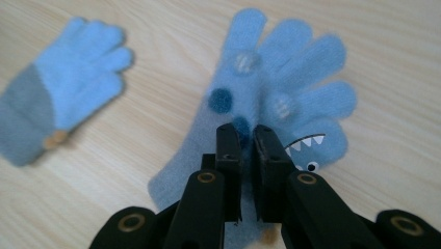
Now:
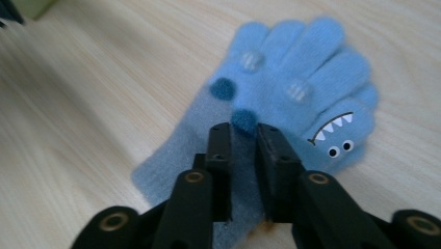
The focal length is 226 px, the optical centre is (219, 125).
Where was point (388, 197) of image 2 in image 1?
[135, 113]
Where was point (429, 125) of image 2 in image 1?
[158, 71]
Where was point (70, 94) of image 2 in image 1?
out of view
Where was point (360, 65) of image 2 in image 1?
[118, 40]
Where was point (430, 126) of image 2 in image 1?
[158, 71]
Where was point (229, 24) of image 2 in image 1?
[50, 18]
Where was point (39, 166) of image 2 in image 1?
out of view
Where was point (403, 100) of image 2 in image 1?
[147, 58]
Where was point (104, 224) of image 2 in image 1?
on the gripper
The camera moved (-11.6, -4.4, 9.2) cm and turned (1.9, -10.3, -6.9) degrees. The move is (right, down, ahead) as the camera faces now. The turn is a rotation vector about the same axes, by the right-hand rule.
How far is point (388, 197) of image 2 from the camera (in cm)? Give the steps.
In image 1: (135, 113)
Lens distortion: small
With the camera's turn undone = (135, 113) rotated by (-1.9, 10.3, 6.9) degrees = (180, 114)
Parallax in x = 180 - 388 = -208 px
Pixels from centre = 180 - 219 = -39 px
Depth = (focal length * move right - pixels from centre * move ahead) / parallax = (226 * (-11.6) - (-39) * 9.2) / (-208) = (-2621.6 - (-358.8)) / (-208) = -2262.8 / (-208) = 10.9 cm
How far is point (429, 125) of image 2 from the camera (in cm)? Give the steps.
In image 1: (158, 71)
Lens distortion: small
With the camera's turn undone = (158, 71) rotated by (-1.9, 10.3, 6.9) degrees = (206, 76)
Parallax in x = 206 - 429 = -223 px
Pixels from centre = 206 - 219 = -13 px
Depth = (focal length * move right - pixels from centre * move ahead) / parallax = (226 * (-11.6) - (-13) * 9.2) / (-223) = (-2621.6 - (-119.6)) / (-223) = -2502 / (-223) = 11.2 cm
